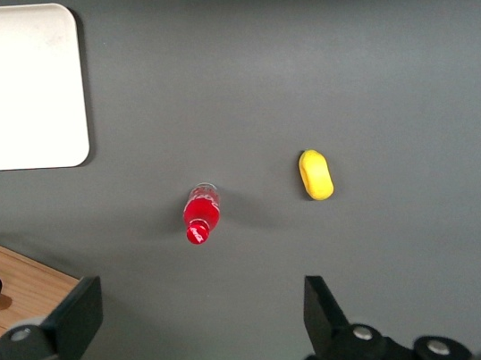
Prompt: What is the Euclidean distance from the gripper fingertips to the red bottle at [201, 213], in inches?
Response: 11.7 inches.

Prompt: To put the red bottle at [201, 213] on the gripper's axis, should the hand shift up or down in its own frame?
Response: Down.

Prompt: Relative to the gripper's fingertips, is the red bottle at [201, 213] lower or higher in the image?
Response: Higher.

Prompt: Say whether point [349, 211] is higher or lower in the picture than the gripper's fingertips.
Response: Higher.

